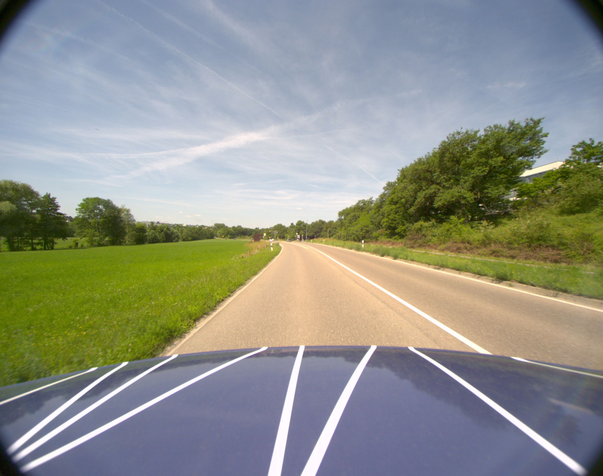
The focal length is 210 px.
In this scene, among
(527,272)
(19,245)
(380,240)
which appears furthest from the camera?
(19,245)

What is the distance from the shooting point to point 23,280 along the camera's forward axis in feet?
33.4

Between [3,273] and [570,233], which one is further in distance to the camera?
[3,273]

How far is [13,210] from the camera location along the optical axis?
171 ft

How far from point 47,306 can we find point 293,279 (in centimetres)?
689

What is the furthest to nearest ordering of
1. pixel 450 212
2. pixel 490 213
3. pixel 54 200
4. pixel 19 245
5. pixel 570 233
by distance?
1. pixel 54 200
2. pixel 19 245
3. pixel 450 212
4. pixel 490 213
5. pixel 570 233

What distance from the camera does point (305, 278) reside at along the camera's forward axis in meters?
8.96

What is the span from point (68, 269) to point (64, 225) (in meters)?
80.0

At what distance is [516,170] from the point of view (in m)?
19.9

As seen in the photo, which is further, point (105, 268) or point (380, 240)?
point (380, 240)

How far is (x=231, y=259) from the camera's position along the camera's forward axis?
66.6ft

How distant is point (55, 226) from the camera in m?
66.5

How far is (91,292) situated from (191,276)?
11.0 ft

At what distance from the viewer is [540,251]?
408 inches

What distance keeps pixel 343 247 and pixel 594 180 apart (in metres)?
22.4

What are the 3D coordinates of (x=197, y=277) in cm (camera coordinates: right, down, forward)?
(-475, 166, 952)

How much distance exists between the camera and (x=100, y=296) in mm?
6784

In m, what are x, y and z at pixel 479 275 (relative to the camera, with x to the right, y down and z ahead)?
(6.14, 1.21, 7.34)

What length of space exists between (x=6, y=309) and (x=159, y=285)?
3433mm

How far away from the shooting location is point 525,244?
1136 cm

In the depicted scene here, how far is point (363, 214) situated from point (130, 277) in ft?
150

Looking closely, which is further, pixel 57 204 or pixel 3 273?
pixel 57 204

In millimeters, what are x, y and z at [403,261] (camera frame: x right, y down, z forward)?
(6113, 1273, 12861)
